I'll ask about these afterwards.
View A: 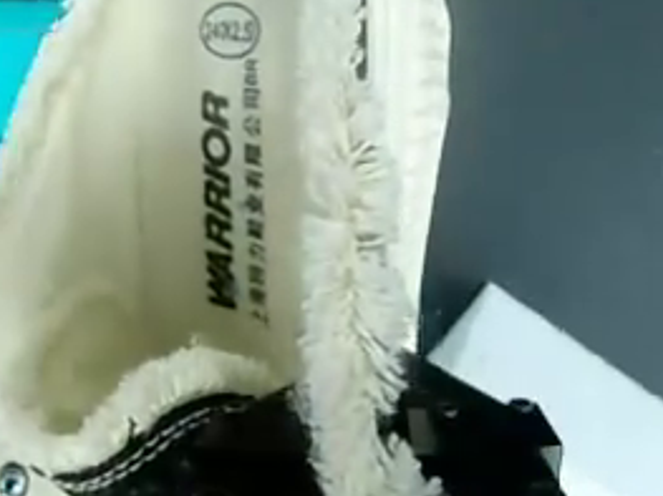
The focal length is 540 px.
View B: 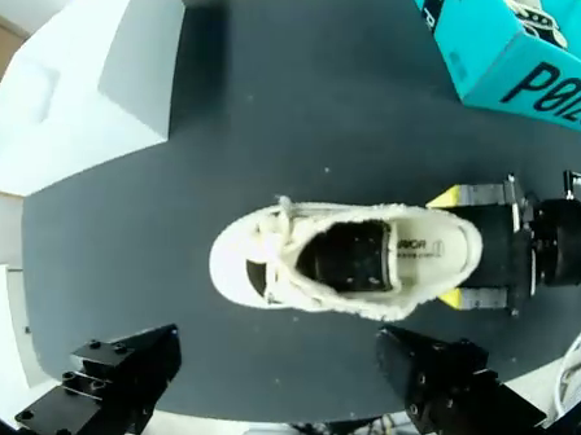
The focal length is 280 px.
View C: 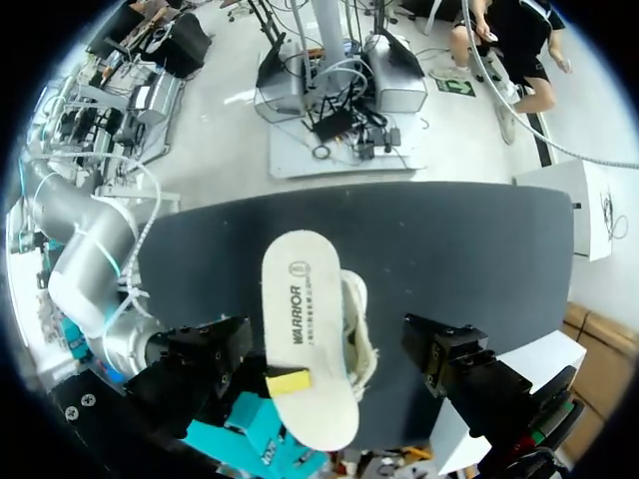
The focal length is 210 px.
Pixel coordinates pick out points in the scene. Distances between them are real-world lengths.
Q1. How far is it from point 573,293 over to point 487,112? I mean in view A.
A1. 14.0cm

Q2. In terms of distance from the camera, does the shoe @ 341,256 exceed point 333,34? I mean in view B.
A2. no

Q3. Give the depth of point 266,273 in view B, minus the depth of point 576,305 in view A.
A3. -12.1cm

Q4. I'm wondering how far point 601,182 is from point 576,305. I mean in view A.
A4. 8.9cm

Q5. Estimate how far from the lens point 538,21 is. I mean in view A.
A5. 29.9cm

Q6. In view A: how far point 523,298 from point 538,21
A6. 19.0cm

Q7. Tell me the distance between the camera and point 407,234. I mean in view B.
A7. 25.1cm

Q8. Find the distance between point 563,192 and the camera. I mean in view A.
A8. 32.7cm

